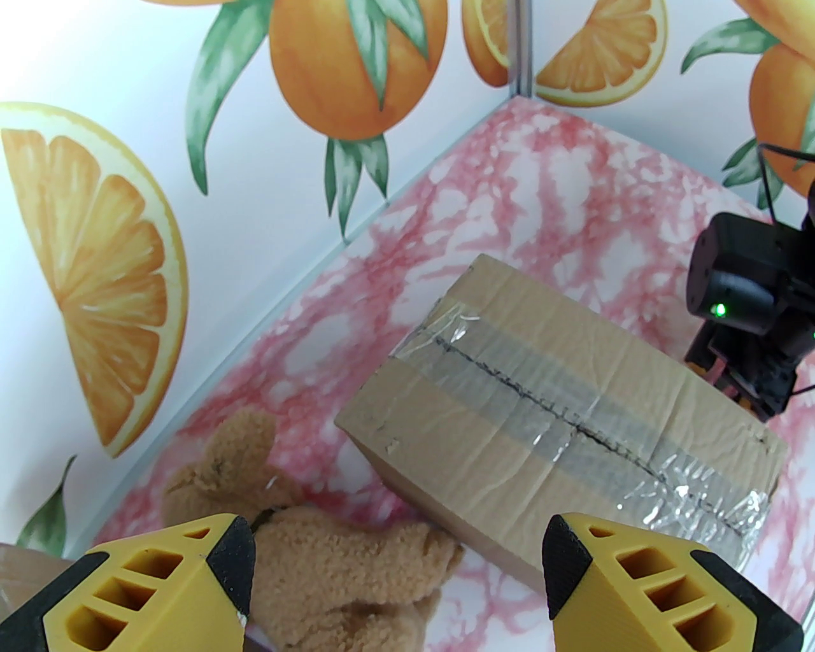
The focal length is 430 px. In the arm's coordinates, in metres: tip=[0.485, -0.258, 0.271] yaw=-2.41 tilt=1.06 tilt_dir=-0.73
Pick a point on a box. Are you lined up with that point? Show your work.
Box: at (560, 407)
Spot straight below the gripper: (427, 551)
Gap right in the image ~ 0.073 m
Gap up in the image ~ 0.060 m
Image right, in the arm's axes = (cos(yaw), sin(yaw)) = (cos(-2.41), sin(-2.41)) = (-0.744, -0.668)
Image up, in the arm's axes = (-sin(yaw), cos(yaw)) = (0.668, -0.744)
Move = gap right * image right + gap up * image up = 0.073 * (-0.744, -0.668) + 0.060 * (0.668, -0.744) = (-0.014, -0.093) m
New position = tip + move = (0.485, -0.258) + (-0.014, -0.093) = (0.471, -0.351) m
Length of the move = sqrt((-0.014)**2 + (-0.093)**2) = 0.094 m
Lined up (within 0.02 m)? 0.094 >= 0.02, so no
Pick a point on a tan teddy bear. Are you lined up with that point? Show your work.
Tan teddy bear: at (318, 573)
Spot straight below the gripper: (427, 551)
Gap right in the image ~ -0.064 m
Gap up in the image ~ -0.013 m
Image right, in the arm's axes = (cos(yaw), sin(yaw)) = (cos(-2.41), sin(-2.41)) = (-0.744, -0.668)
Image up, in the arm's axes = (-sin(yaw), cos(yaw)) = (0.668, -0.744)
Move = gap right * image right + gap up * image up = -0.064 * (-0.744, -0.668) + (-0.013) * (0.668, -0.744) = (0.039, 0.052) m
New position = tip + move = (0.485, -0.258) + (0.039, 0.052) = (0.524, -0.206) m
Length of the move = sqrt(0.039**2 + 0.052**2) = 0.065 m
Lined up (within 0.02 m)? 0.065 >= 0.02, so no
